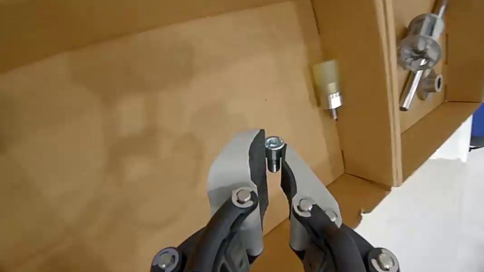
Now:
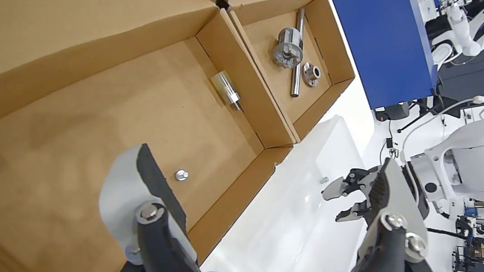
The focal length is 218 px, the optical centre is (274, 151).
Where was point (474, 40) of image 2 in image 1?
out of view
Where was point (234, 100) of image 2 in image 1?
[333, 105]
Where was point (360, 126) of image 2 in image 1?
[452, 159]
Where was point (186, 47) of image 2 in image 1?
[293, 13]
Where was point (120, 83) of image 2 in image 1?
[193, 49]
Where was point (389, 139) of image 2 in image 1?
hidden
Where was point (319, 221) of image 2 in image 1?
hidden
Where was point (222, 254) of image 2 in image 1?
out of view
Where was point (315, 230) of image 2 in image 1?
out of view
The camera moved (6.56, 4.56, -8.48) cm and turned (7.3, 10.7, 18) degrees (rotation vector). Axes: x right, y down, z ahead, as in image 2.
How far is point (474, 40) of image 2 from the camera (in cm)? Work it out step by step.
In image 1: out of view, so can't triangulate
Depth ~ 163.2 cm
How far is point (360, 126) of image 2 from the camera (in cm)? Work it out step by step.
In image 1: (452, 159)
Lens distortion: too large to triangulate
Depth ~ 69.3 cm
